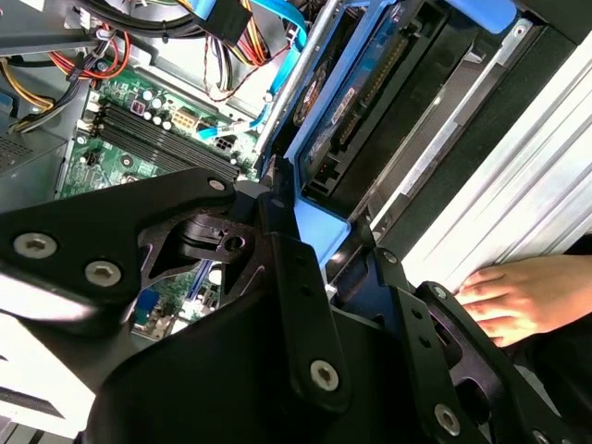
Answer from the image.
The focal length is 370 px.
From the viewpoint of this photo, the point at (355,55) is 13.7 centimeters away.
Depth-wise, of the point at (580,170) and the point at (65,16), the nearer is the point at (65,16).
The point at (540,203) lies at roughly 38.3 centimeters from the camera.
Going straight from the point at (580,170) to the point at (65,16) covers 46.6 centimeters.
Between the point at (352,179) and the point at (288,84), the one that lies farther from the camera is the point at (288,84).
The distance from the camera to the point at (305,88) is 18.9 centimeters.
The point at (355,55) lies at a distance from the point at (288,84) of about 6.2 centimeters.
